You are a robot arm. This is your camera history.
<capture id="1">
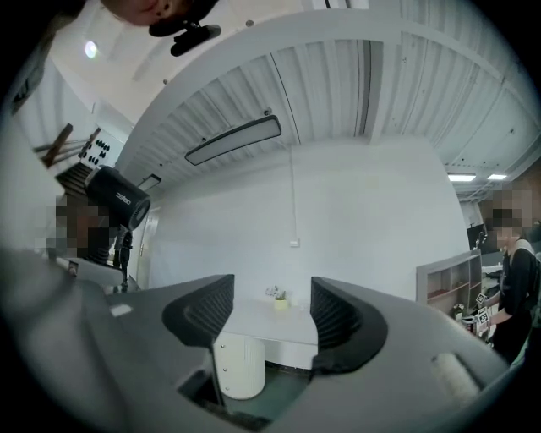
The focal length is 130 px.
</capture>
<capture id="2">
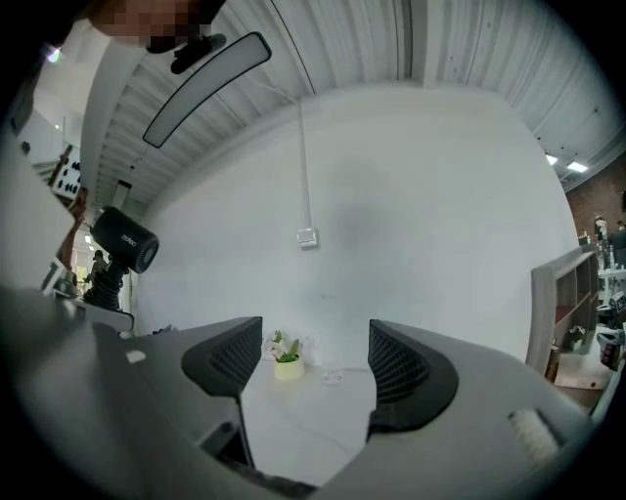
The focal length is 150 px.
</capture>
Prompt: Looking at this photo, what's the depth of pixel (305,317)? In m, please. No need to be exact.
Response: approximately 0.62 m

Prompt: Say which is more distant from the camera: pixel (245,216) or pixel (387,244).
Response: pixel (245,216)

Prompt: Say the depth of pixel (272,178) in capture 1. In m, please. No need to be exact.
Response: approximately 1.50 m

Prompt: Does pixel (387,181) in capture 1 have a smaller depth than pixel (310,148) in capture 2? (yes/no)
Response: no

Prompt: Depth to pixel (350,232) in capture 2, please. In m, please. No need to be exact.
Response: approximately 0.63 m

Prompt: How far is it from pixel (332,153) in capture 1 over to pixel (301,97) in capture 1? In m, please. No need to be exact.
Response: approximately 0.69 m

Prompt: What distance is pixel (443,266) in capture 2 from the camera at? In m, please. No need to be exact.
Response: approximately 0.49 m

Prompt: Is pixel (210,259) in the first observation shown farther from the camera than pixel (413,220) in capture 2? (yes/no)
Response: yes

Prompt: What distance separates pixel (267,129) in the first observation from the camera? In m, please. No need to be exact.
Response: approximately 0.98 m

